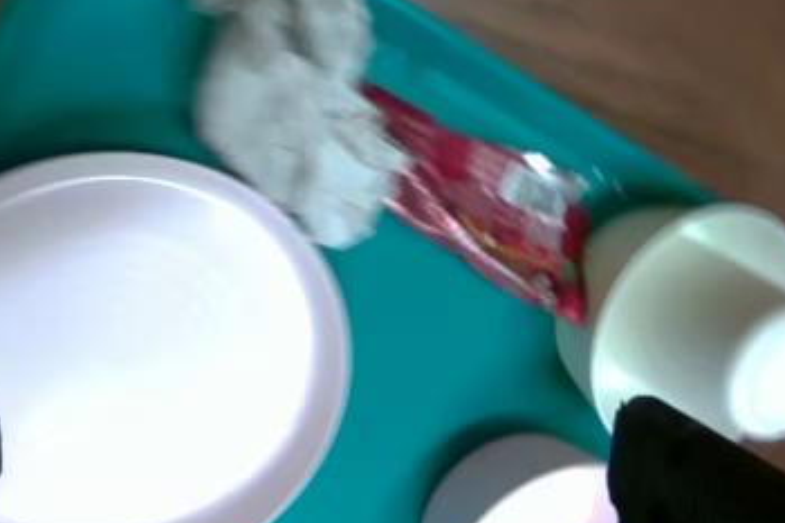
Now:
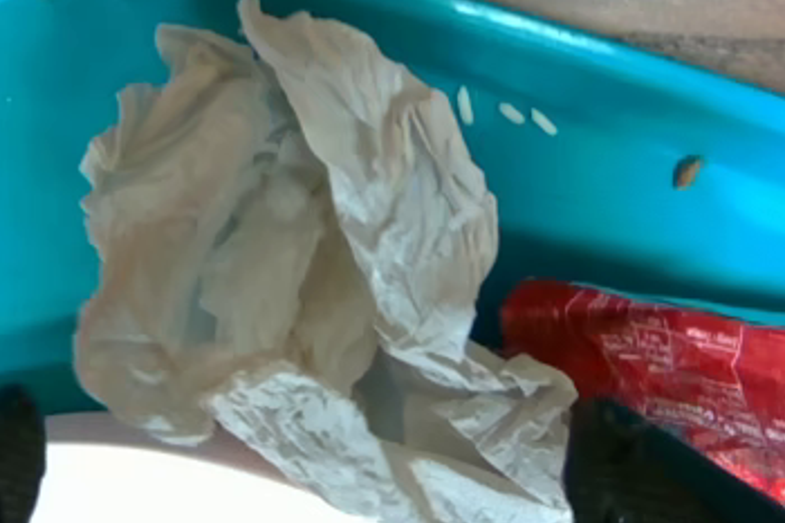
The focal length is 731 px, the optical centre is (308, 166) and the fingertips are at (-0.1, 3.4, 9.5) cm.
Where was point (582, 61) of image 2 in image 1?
[394, 5]
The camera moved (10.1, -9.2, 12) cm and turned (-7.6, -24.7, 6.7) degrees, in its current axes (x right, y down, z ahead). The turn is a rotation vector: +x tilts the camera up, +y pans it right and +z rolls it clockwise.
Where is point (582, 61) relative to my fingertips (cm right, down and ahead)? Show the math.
In image 1: (394, 5)
Lens distortion: small
With the camera's turn undone = (394, 5) rotated by (7.6, 24.7, -6.7) degrees = (735, -169)
Parallax in y = -169 - 61 = -230 px
Pixels from centre = -169 - 166 = -335 px
Depth = (focal length × move down - pixels from centre × move ahead) / parallax = (731 × (-9.2) - (-335) × 12) / (-230) = (-6725.2 - (-4020)) / (-230) = -2705.2 / (-230) = 11.8 cm
Right of the camera = (x - centre x) × depth / focal length = (582 - 308) × 11.8 / 731 = 4.4 cm
Down from the camera = (y - centre y) × depth / focal length = (61 - 166) × 11.8 / 731 = -1.7 cm
From the fingertips = (right, down, depth) - fingertips = (4.4, -1.7, 11.8) - (-0.1, 3.4, 9.5) = (4.5, -5.1, 2.3) cm
Between the fingers? no
